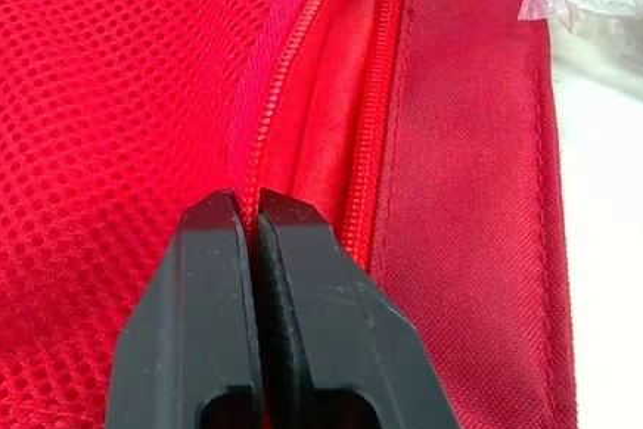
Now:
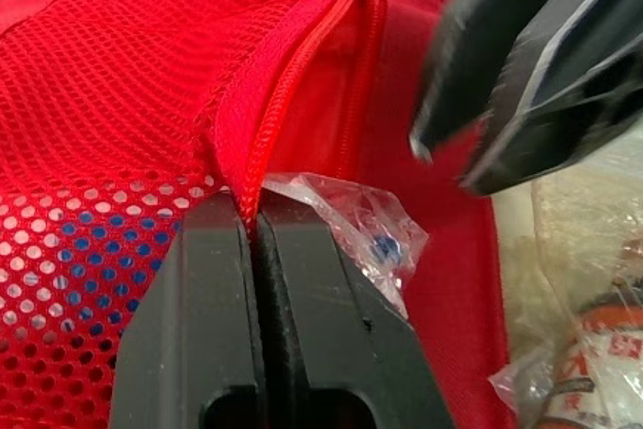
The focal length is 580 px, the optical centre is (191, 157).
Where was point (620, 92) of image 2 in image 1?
out of view
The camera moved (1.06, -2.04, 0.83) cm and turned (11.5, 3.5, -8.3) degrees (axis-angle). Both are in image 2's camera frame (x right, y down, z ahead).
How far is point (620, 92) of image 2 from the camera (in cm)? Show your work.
Match in image 1: out of view, so can't triangulate
Estimated depth: about 9.9 cm
